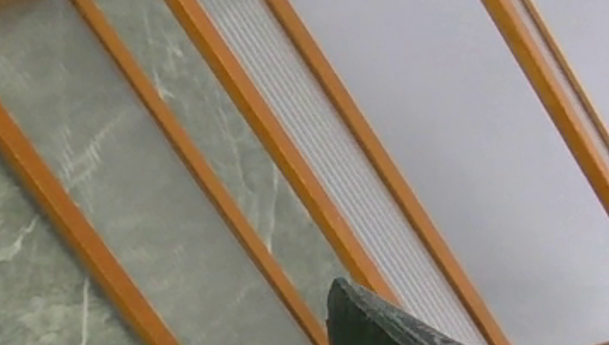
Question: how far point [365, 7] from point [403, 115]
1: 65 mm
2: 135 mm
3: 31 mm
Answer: 2: 135 mm

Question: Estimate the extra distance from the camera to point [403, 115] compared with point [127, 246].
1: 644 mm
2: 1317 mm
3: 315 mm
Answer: 3: 315 mm

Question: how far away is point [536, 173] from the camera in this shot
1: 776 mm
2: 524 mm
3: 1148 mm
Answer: 1: 776 mm

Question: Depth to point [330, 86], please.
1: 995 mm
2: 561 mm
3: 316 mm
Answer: 2: 561 mm

